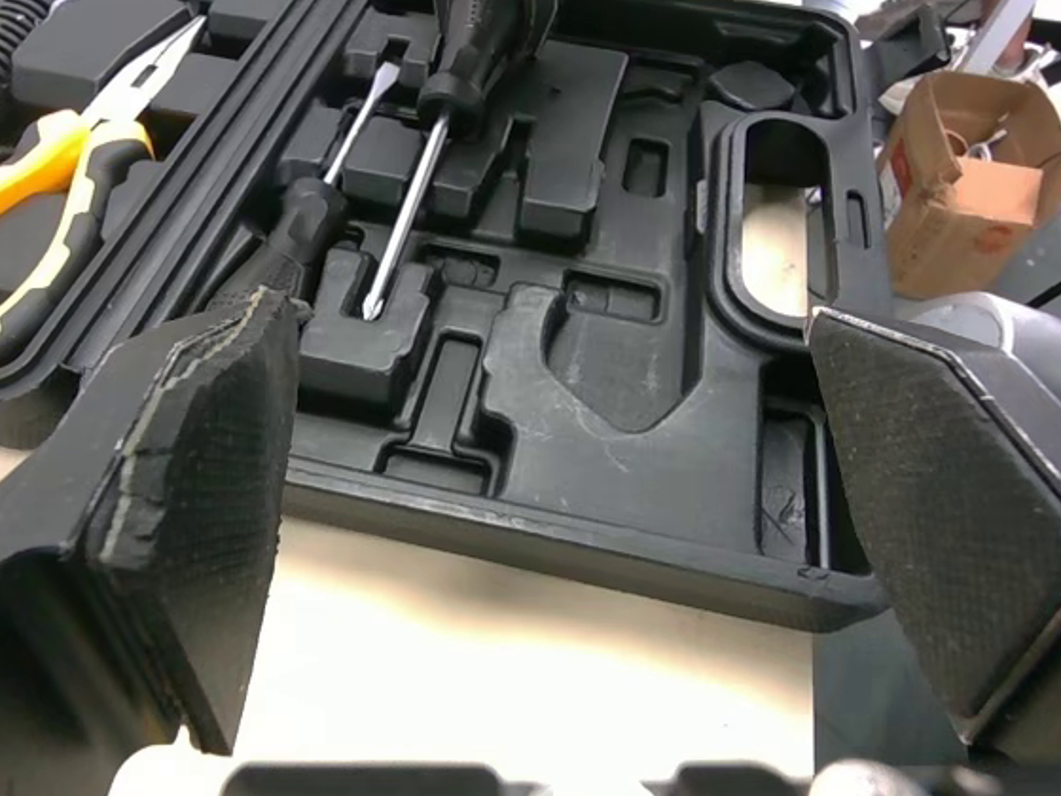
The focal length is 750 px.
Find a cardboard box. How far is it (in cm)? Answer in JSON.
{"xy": [959, 211], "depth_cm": 104.4}
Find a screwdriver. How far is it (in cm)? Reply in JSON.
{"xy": [287, 258], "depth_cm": 20.0}
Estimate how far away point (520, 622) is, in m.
0.178
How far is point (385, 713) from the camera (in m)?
0.164
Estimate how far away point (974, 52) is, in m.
1.208
